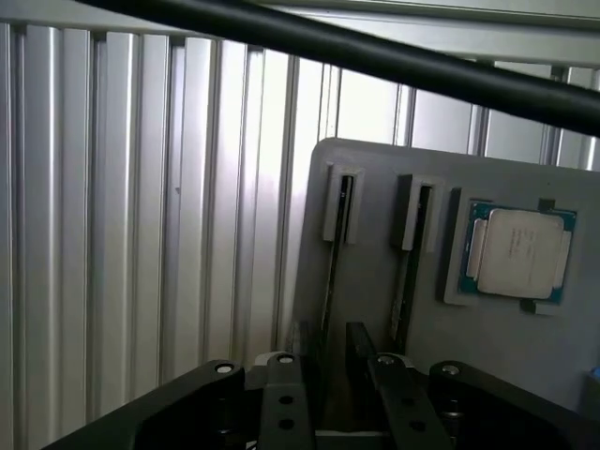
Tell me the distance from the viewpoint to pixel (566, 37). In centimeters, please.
It's about 19 centimeters away.

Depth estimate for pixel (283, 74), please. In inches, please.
Depth: 8 inches.

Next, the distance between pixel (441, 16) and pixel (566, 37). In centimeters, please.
Roughly 7 centimeters in a straight line.

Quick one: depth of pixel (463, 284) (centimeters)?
Looks like 18 centimeters.

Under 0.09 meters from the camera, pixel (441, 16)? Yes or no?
no

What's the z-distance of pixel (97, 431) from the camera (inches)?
3 inches from the camera.

